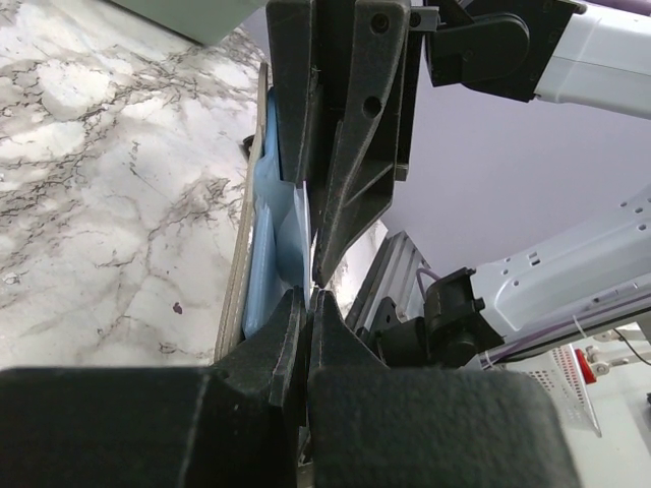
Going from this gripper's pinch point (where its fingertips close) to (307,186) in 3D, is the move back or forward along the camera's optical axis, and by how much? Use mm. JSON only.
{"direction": "forward", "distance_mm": 33}

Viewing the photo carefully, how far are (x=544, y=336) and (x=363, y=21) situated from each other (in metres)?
0.714

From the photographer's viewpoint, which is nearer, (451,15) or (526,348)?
(451,15)

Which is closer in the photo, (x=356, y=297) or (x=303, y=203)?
(x=303, y=203)

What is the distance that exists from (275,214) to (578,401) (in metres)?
0.922

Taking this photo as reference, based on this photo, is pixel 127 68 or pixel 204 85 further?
pixel 204 85

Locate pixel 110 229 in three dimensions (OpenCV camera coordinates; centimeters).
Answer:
(-15.9, -1.4, 28.8)

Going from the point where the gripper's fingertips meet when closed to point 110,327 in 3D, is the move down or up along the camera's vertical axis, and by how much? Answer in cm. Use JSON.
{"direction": "down", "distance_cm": 3.2}

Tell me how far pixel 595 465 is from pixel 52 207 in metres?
2.757

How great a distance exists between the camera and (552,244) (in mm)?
378

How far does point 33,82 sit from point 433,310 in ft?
1.338

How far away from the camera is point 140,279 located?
0.949 feet

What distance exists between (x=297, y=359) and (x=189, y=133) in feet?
1.250

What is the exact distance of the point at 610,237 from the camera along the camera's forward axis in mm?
343

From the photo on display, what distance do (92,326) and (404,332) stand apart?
1.063ft

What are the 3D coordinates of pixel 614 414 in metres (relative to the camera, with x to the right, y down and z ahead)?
(1.673, 0.968, 2.306)

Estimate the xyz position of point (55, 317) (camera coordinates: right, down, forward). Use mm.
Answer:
(-162, 41, 234)

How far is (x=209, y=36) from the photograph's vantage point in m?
0.492

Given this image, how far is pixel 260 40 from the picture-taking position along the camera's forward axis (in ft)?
2.147

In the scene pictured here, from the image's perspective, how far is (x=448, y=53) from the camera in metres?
0.229

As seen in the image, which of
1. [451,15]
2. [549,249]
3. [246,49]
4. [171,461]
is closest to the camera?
[171,461]

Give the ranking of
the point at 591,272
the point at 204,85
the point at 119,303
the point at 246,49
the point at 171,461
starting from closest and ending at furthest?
the point at 171,461 < the point at 119,303 < the point at 591,272 < the point at 204,85 < the point at 246,49

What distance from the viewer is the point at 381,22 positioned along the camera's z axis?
161mm

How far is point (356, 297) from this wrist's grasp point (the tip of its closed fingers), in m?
0.376

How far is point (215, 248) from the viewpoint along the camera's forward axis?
36.3 cm

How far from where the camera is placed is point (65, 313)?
0.239 metres

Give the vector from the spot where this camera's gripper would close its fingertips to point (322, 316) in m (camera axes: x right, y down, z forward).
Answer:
(0.005, 0.000, -0.038)
